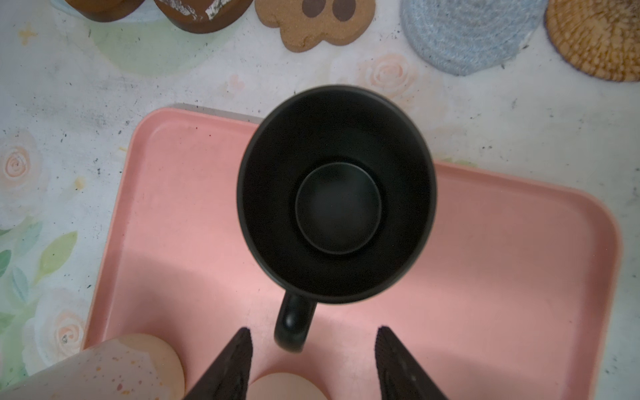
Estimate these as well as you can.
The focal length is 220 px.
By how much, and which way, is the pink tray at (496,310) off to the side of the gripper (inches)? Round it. right by 5
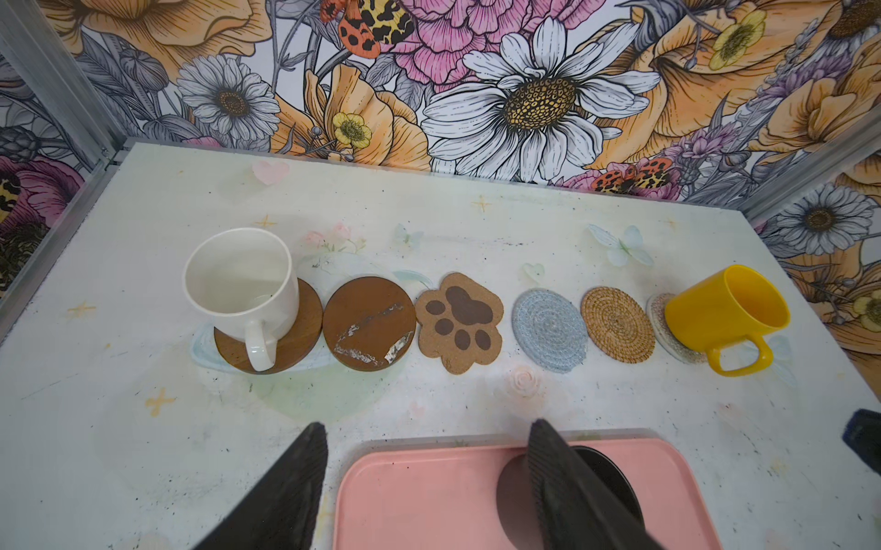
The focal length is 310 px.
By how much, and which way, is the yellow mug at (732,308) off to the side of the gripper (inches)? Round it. right by 14
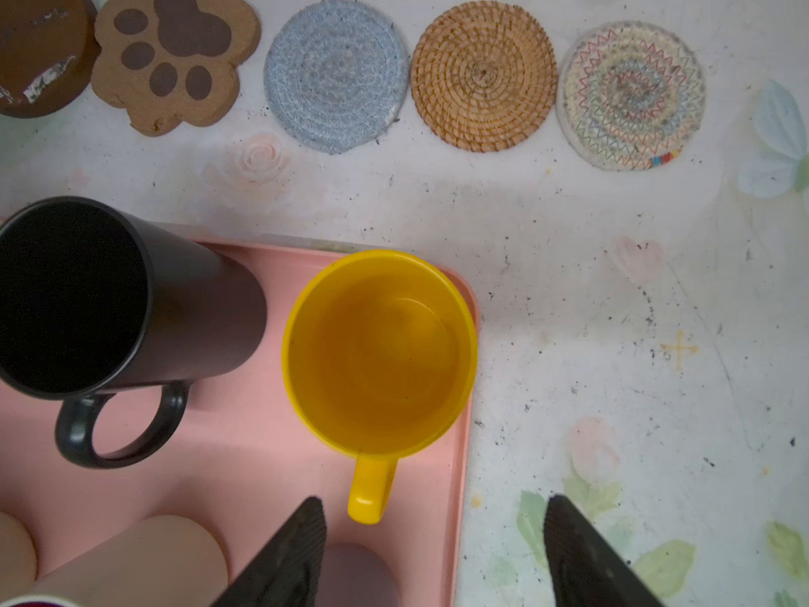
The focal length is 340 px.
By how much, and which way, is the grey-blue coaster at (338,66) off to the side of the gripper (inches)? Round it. left by 3
